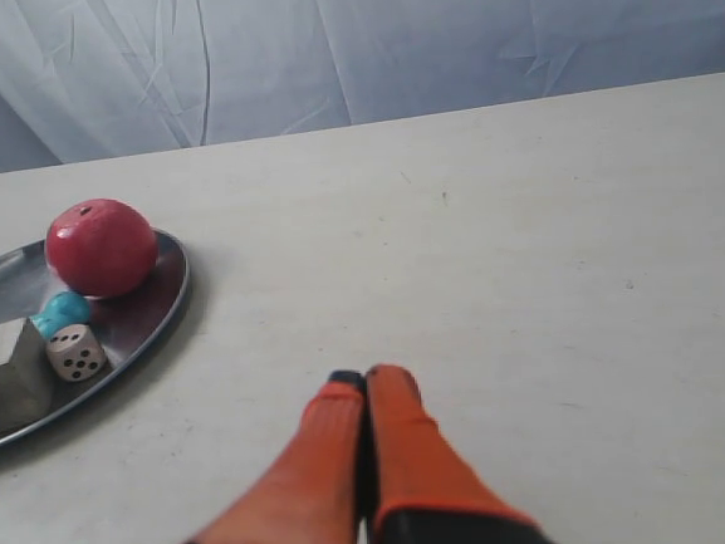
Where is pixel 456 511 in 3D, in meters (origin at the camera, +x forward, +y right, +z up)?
(0.072, 0.011, -0.027)

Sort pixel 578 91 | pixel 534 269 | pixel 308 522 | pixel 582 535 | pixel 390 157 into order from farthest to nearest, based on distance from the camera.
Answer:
pixel 578 91 > pixel 390 157 > pixel 534 269 > pixel 582 535 > pixel 308 522

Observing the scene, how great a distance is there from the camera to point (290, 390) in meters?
0.380

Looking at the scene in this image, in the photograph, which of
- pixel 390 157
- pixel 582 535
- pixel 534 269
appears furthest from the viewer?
pixel 390 157

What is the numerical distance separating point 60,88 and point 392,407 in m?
0.936

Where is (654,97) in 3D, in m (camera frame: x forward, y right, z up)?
(0.575, 0.272, 0.163)

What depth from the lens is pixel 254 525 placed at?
68mm

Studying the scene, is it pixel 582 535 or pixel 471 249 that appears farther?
pixel 471 249

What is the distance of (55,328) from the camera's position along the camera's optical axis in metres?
0.449

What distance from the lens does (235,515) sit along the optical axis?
0.232 ft

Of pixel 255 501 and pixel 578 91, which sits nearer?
pixel 255 501

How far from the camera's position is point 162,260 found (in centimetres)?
53.1

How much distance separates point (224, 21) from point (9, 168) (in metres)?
0.444

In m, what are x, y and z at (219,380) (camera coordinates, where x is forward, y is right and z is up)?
(0.403, -0.092, -0.069)

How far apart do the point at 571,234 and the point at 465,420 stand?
17.6 cm

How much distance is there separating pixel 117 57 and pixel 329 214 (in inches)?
19.09

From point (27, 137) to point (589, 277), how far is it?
0.883 m

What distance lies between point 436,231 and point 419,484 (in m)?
0.410

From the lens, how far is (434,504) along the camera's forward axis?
7.3 centimetres

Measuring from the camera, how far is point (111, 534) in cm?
32.9

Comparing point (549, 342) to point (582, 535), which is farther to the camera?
point (549, 342)

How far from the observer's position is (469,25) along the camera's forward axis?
0.732 meters

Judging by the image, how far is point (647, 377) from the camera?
12.82 inches
